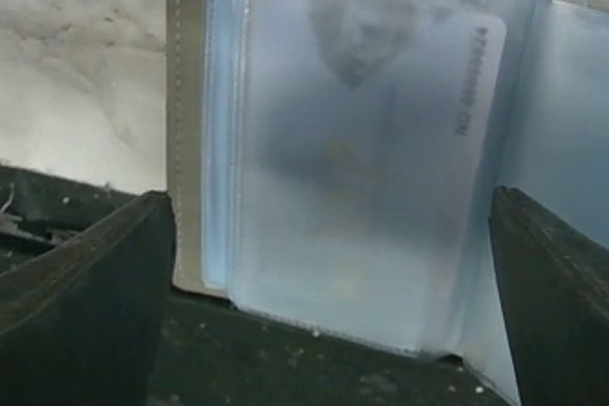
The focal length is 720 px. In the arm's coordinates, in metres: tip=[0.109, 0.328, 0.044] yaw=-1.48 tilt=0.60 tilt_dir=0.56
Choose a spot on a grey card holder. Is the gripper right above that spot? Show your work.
Grey card holder: at (361, 83)
Where the gripper would land: (358, 171)
Error right in the picture: about 0.001 m
Error up in the picture: about 0.021 m
Picture right, in the arm's axes = (cos(yaw), sin(yaw)) = (cos(-1.48), sin(-1.48)) = (0.091, -0.996)
Picture up, in the arm's axes = (-sin(yaw), cos(yaw)) = (0.996, 0.091)
Move = error right * picture right + error up * picture up = 0.001 * (0.091, -0.996) + 0.021 * (0.996, 0.091) = (0.021, 0.001) m
Goal = tip + move = (0.109, 0.328) + (0.021, 0.001) = (0.130, 0.329) m
Distance to move = sqrt(0.021^2 + 0.001^2) = 0.021 m
Lined up (within 0.02 m)? 0.021 >= 0.02, so no
